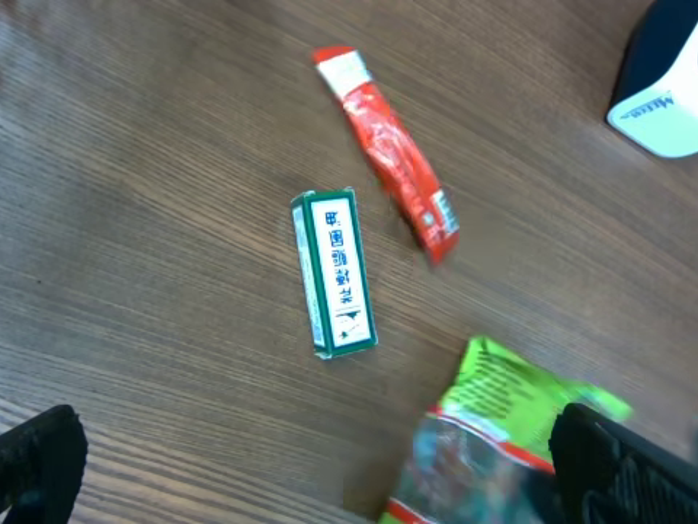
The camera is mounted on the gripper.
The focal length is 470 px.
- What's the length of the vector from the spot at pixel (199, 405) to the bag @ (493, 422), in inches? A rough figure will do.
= 8
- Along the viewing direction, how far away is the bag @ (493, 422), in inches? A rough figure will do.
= 13
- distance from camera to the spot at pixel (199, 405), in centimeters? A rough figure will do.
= 27
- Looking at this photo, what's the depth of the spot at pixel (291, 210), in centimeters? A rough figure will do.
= 29
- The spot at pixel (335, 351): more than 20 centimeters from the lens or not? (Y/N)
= Y.
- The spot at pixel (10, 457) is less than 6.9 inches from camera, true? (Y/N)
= Y.
